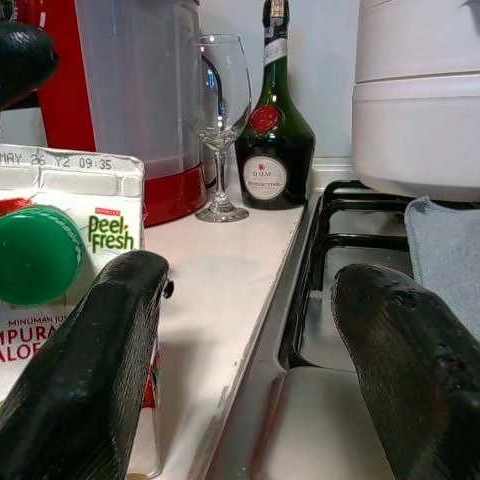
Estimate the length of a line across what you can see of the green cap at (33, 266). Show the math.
Actual span ≈ 2.8 cm
Endpoints: (8, 215), (51, 302)
Apparent span = √((51 − 8)² + (302 − 215)²) = 97 px
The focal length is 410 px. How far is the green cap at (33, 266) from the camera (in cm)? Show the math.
Distance from the camera = focal length × actual span / apparent span = 410 × 2.8 / 97 = 11.8 cm
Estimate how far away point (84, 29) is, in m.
0.40
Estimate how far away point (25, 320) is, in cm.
12.4
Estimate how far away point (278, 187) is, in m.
0.49
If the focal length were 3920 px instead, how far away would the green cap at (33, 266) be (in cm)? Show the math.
Distance from the camera = focal length × actual span / apparent span = 3920 × 2.8 / 97 = 113.2 cm
